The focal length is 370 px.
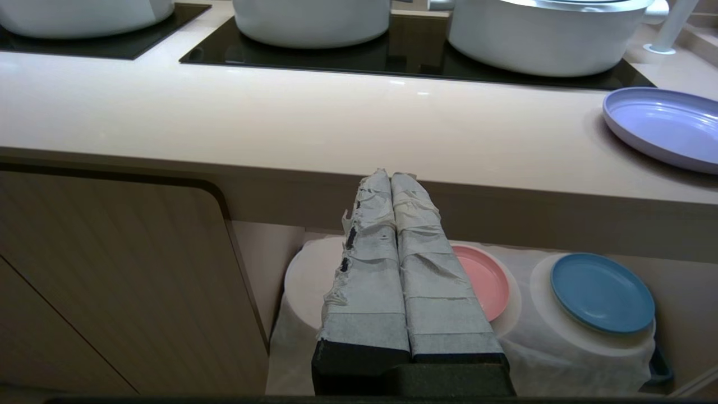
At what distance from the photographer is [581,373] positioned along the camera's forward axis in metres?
0.70

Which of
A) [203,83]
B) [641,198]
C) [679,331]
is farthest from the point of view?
[679,331]

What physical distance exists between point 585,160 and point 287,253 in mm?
575

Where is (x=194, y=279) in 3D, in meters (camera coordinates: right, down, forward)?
(-0.247, 0.113, 0.553)

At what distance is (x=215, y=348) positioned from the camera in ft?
2.37

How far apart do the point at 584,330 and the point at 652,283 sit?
0.720ft

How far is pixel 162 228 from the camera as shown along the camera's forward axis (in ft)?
1.56

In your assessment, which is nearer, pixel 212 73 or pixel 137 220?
pixel 137 220

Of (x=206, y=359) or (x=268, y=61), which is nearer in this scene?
(x=268, y=61)

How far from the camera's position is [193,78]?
0.56 metres

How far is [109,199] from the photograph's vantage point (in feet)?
1.47

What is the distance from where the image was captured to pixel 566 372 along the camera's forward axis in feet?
2.31

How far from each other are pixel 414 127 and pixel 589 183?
0.21m

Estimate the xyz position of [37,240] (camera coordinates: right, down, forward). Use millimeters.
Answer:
(-459, 52, 523)

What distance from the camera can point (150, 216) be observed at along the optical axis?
46.2 cm

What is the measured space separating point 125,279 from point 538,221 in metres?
0.60

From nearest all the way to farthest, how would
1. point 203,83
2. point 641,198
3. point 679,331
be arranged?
point 641,198 < point 203,83 < point 679,331

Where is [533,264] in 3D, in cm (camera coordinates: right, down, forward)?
(41.6, 14.2, 86.0)

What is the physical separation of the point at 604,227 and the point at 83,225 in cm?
65.0

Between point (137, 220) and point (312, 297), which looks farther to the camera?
point (312, 297)

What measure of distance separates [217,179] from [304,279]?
0.41m

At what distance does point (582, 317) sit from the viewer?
723mm

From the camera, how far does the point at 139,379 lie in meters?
0.88
